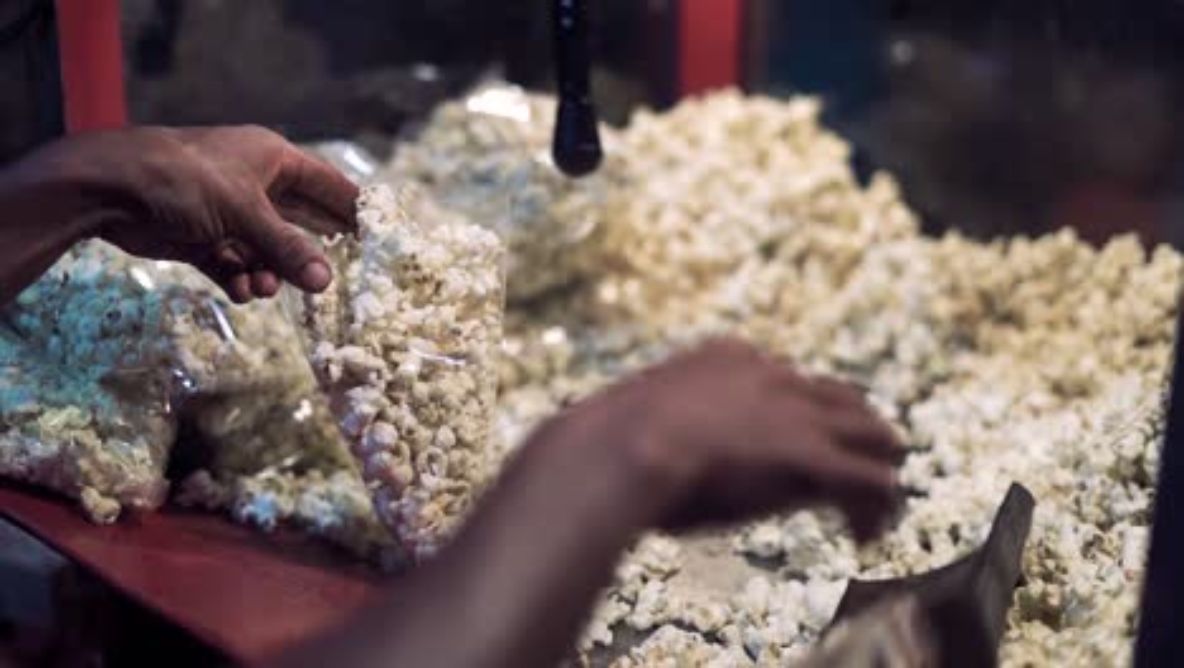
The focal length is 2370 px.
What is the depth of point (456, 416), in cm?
138.9
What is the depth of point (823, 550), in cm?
146.2
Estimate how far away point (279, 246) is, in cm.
132.7
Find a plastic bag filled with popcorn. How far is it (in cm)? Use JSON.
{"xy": [413, 360], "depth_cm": 137.9}
